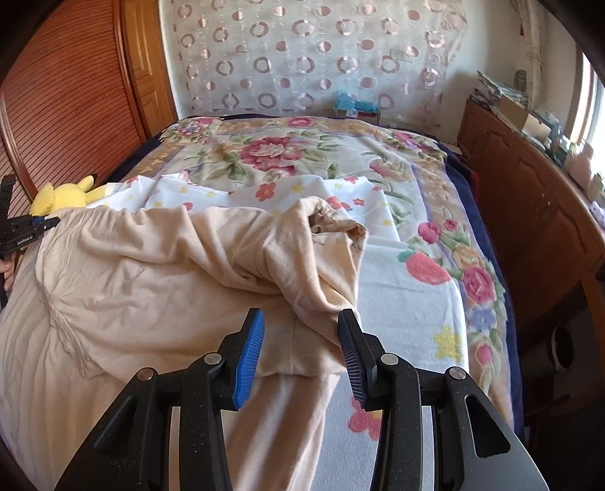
- Could you estimate how far the spot at pixel <471, 168> is from the camera?
- around 1.23 m
- Could you work out the distance between the spot at pixel <471, 168> and the spot at pixel <241, 81>?
- around 1.84 m
- Could you estimate how far the spot at pixel <241, 81> is from the camera?
- around 1.42 m
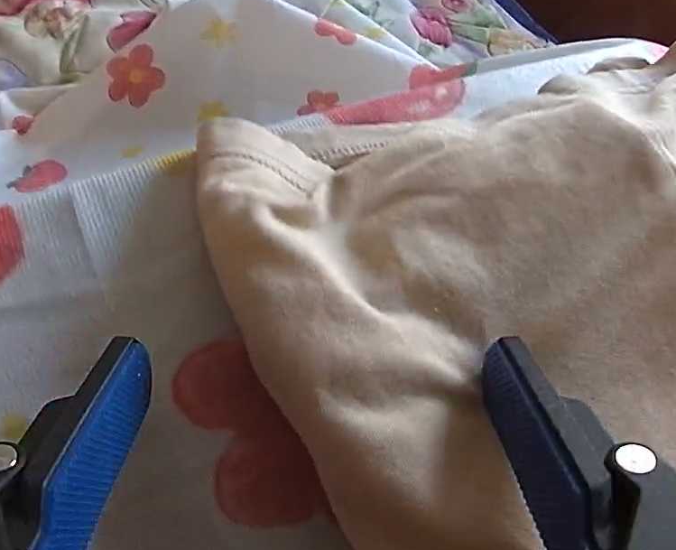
- Could you estimate how far the spot at pixel <61, 294> is from the camera?
- around 0.13 m
- Could you work out the distance between the spot at pixel <625, 449> and the spot at pixel <634, 163>?
- around 0.09 m
- Could you estimate how far the spot at pixel <133, 208> is from the camera?
- around 0.15 m
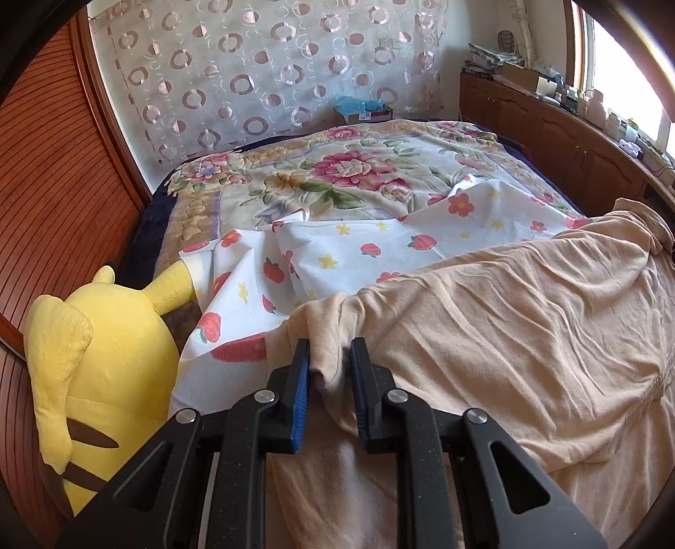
- Could you estimate how far the spot at pixel <551, 282> is from the camera?
- around 0.13 m
- Could you work out the distance between the spot at pixel <477, 103> and the spot at pixel <411, 306>?
- around 1.99 m
- Could you estimate how far the spot at pixel <477, 103> is from the camera?
- around 1.29 m
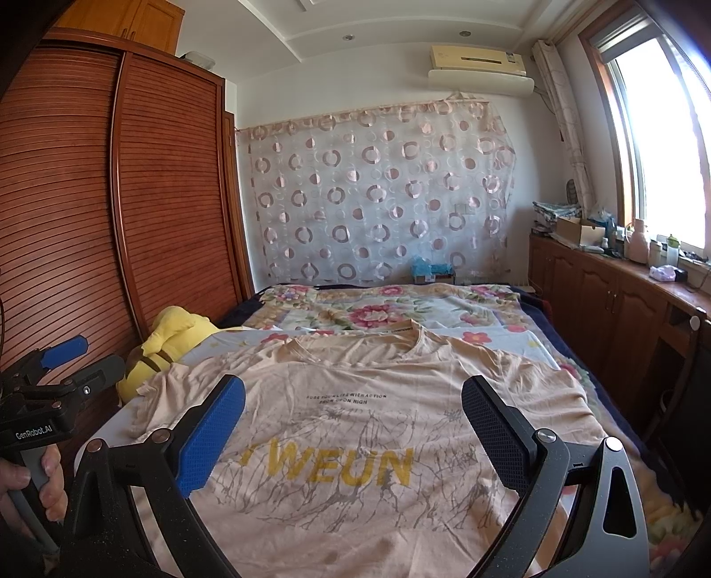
- Could you estimate how far the spot at pixel <298, 220> is from the camera?
- around 2.16 m
- Could you work out the distance between the spot at pixel <262, 284> and the spot at pixel <309, 315>?
- around 1.32 m
- Could you estimate how far the spot at pixel <524, 427> is from the camera?
- around 0.07 m
